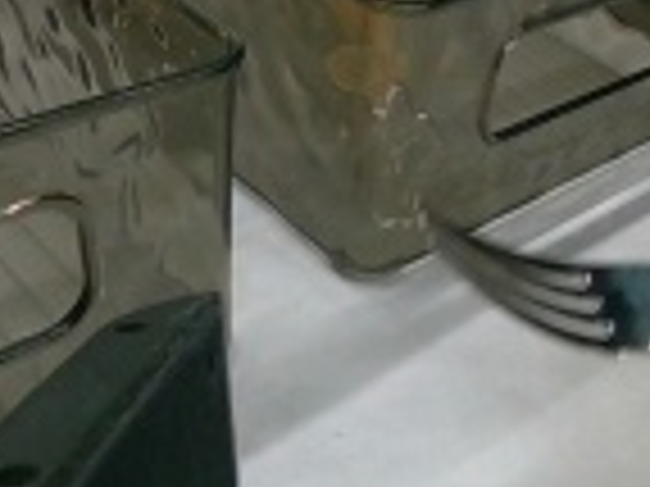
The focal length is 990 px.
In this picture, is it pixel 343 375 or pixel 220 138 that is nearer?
pixel 220 138

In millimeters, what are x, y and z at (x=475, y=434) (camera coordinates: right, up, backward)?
(33, -42, -214)

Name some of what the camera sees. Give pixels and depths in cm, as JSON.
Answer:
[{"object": "fork", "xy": [647, 298], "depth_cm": 18.6}]

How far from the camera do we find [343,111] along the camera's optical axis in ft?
0.74

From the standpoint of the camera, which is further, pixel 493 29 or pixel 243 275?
pixel 243 275

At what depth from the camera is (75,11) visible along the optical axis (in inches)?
9.08

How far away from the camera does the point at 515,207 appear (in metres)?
0.27

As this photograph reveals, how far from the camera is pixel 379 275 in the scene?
0.25 m

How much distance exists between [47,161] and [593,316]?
0.10m

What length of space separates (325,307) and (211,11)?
3.07 inches

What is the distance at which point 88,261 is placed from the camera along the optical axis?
0.18m

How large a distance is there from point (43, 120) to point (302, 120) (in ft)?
0.29

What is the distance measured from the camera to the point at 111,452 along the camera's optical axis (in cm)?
7.6

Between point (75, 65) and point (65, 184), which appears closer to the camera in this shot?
point (65, 184)

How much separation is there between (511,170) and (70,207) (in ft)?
0.42

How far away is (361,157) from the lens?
22.8cm

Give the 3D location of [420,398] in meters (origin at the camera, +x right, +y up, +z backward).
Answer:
(0.022, -0.035, -0.222)

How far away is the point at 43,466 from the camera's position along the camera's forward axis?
7.2 centimetres
